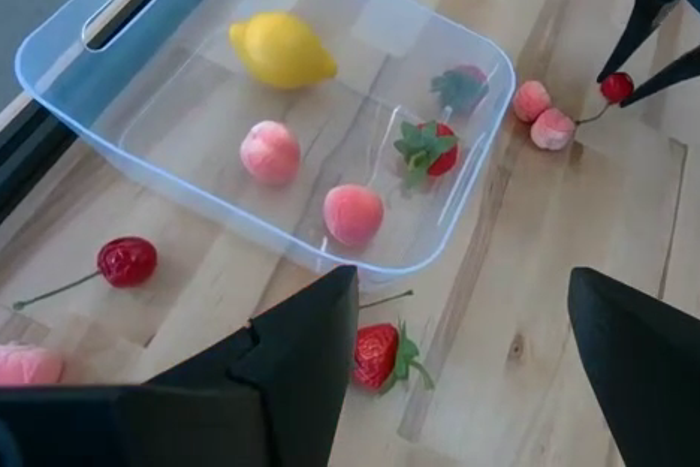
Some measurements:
In the depth comparison of the strawberry located at column 376, row 355 and the yellow lemon located at column 284, row 48, the closer one is the strawberry.
The width across the yellow lemon located at column 284, row 48 works out to 1.8 inches.
The estimated distance from the yellow lemon located at column 284, row 48 to the strawberry located at column 376, row 355 is 6.9 inches.
